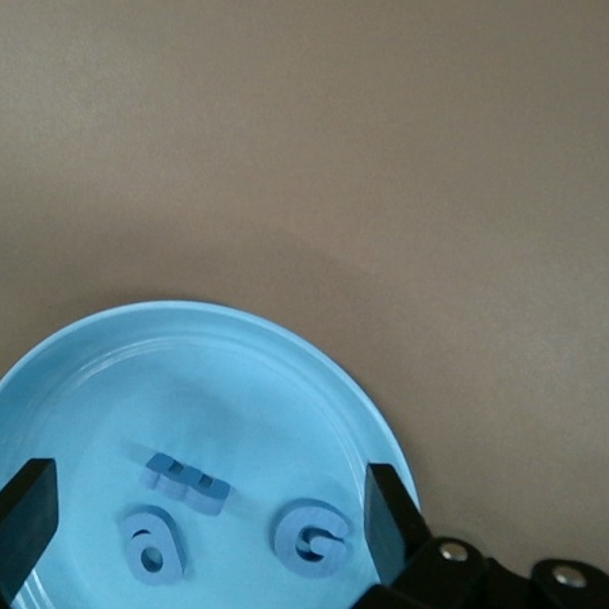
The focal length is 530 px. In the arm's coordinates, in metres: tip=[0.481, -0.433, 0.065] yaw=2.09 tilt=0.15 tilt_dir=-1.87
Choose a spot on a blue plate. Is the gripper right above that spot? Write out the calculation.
Blue plate: pixel (209, 386)
Spot straight below the gripper: (238, 434)
Error right in the picture ≈ -0.012 m
Error up in the picture ≈ 0.021 m
Picture right, in the arm's axes = (cos(yaw), sin(yaw)) = (cos(2.09), sin(2.09)) = (-0.496, 0.868)
Picture up, in the arm's axes = (-sin(yaw), cos(yaw)) = (-0.868, -0.496)
Move = error right × picture right + error up × picture up = -0.012 × (-0.496, 0.868) + 0.021 × (-0.868, -0.496) = (-0.012, -0.021) m
Goal = tip + move = (0.481, -0.433) + (-0.012, -0.021) = (0.469, -0.454) m
Distance to move = √((-0.012)² + (-0.021)²) = 0.024 m
Lined up (within 0.02 m)? 0.024 ≥ 0.02, so no
